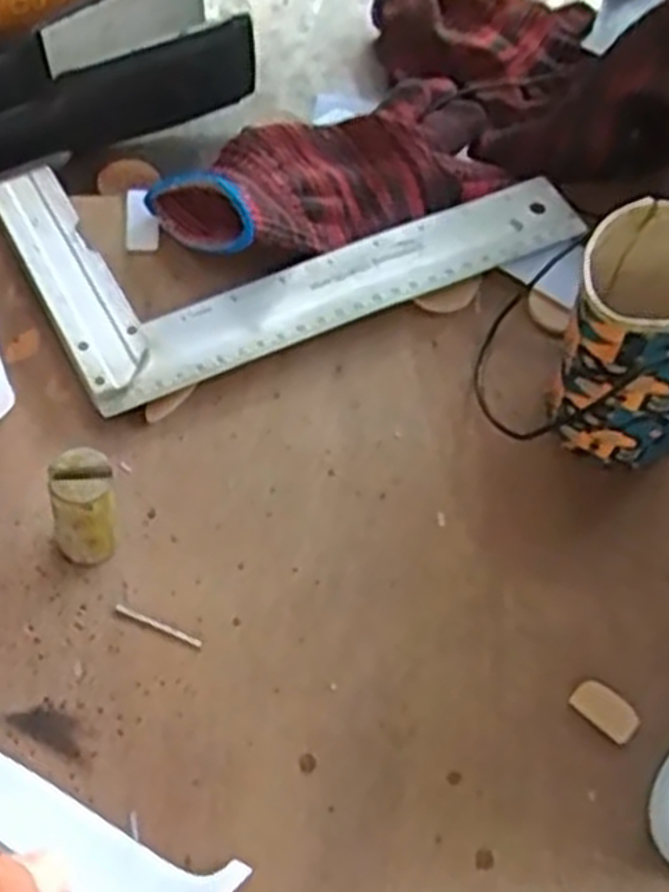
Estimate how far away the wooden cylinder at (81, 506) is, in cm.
40.0
